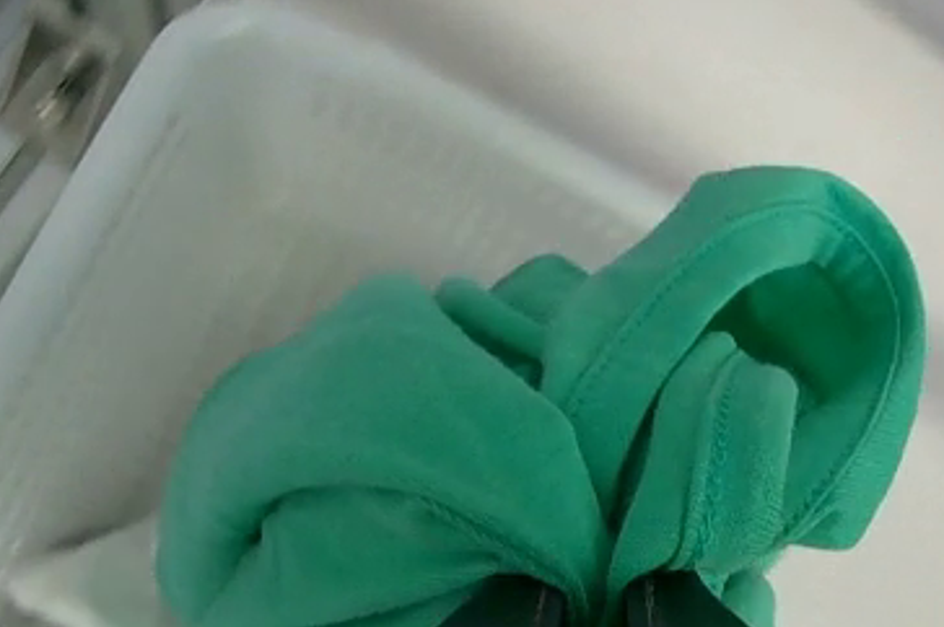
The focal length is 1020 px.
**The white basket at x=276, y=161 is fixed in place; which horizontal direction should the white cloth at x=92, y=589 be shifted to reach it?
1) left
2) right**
2

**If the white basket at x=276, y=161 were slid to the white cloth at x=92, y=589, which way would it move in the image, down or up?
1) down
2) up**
1

